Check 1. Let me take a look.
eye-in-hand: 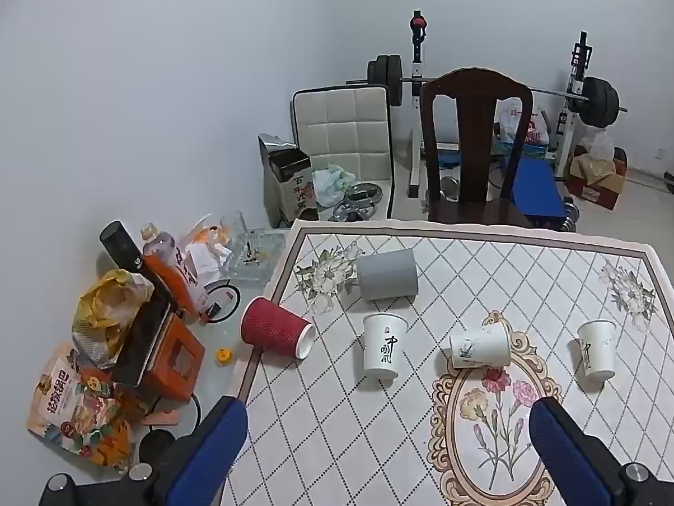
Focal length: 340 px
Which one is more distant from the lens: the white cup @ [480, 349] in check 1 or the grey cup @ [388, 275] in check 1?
grey cup
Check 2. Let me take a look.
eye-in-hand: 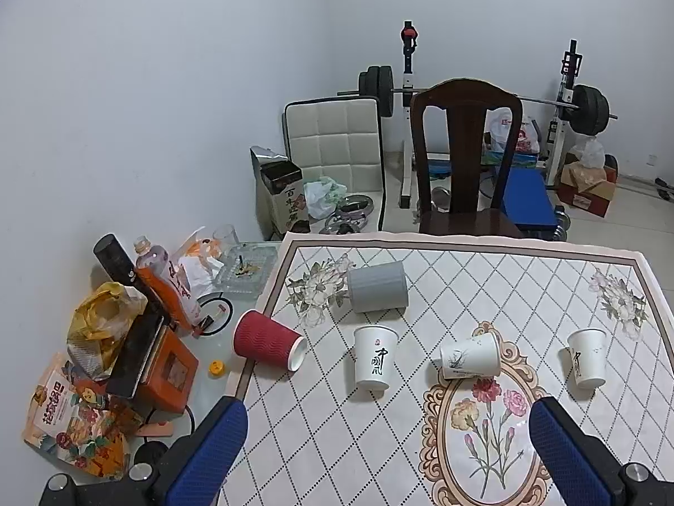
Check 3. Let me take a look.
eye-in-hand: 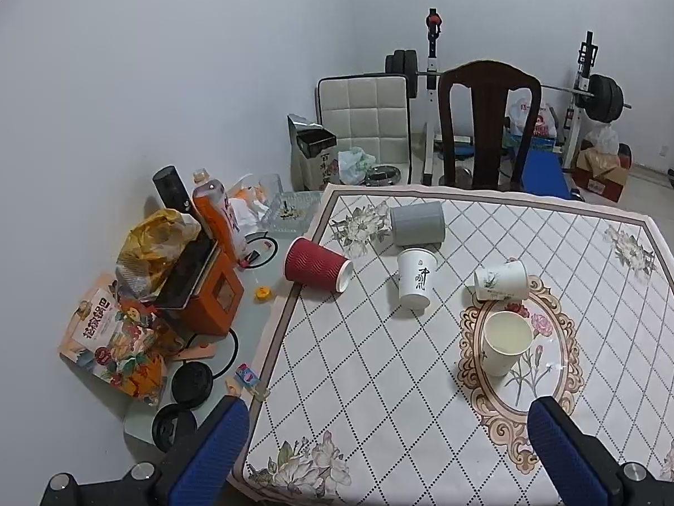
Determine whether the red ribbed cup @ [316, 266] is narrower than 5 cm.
no
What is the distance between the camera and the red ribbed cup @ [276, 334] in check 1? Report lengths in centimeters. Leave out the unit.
52.7
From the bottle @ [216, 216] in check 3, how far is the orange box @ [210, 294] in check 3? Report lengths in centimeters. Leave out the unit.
17.1
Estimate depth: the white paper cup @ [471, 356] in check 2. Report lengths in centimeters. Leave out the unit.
50.1
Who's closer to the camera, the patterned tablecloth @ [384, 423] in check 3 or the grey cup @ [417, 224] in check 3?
patterned tablecloth
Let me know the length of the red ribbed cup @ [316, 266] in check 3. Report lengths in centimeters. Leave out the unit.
12.6
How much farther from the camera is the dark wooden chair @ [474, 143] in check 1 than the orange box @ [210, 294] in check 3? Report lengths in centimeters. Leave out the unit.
61.5
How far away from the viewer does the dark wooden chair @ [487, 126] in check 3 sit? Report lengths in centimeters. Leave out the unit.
120.5
